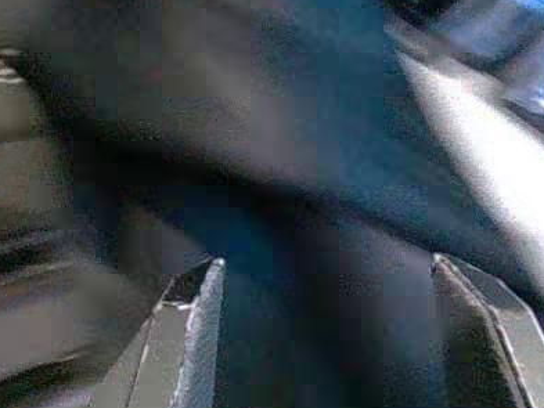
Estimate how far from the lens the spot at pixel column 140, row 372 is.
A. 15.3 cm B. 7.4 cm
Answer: B
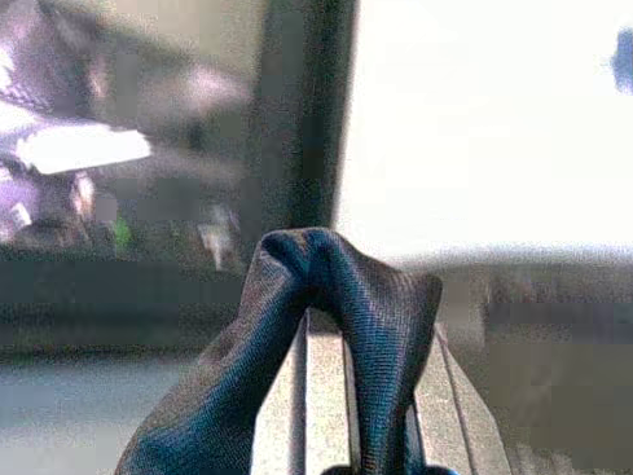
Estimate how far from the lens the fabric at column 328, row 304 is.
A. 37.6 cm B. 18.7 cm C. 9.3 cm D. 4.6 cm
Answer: C
